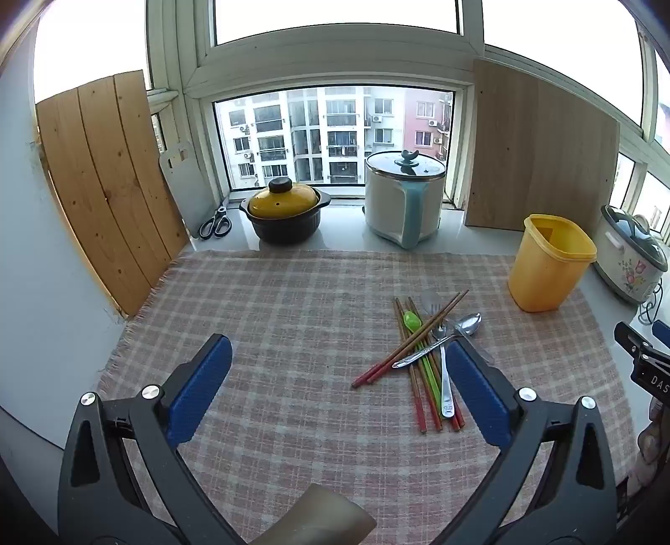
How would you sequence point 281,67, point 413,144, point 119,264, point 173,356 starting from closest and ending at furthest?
point 173,356 < point 119,264 < point 281,67 < point 413,144

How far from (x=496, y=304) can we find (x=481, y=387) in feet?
1.274

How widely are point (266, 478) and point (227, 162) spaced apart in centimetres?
75.4

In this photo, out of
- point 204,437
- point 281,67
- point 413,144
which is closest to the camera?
point 204,437

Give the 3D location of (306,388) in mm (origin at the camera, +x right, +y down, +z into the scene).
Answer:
(-38, 159, 305)

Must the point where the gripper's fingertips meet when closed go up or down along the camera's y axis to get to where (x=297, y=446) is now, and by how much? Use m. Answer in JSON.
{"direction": "down", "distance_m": 0.176}

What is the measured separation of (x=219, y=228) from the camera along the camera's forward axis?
60.5 centimetres

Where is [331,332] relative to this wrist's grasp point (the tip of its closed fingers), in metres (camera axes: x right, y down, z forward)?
(-0.006, 0.065, 0.240)

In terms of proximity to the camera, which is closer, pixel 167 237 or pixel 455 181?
pixel 167 237

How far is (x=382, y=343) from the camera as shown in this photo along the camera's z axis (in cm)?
35.1

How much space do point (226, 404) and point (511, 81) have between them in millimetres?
811

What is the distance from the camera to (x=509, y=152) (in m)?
0.463

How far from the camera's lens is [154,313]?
15.76 inches

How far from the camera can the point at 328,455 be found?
0.236m

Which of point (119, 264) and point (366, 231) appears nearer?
point (119, 264)

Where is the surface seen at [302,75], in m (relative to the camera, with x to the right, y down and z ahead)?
(-0.075, -0.425, 0.463)

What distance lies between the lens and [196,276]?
474mm

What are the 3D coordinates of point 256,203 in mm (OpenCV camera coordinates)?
(-166, -127, 509)

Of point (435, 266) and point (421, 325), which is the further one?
point (435, 266)

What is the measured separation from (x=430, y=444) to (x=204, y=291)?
0.447 metres

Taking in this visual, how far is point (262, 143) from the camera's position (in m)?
0.639

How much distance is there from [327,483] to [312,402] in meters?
0.108

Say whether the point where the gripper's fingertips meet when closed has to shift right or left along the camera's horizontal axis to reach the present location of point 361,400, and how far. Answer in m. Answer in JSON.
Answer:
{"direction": "right", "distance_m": 0.032}

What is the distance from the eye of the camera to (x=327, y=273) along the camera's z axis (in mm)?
468

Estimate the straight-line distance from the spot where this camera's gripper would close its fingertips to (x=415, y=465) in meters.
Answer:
0.229

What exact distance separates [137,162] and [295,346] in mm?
470

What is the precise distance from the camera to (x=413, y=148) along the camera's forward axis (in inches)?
24.35
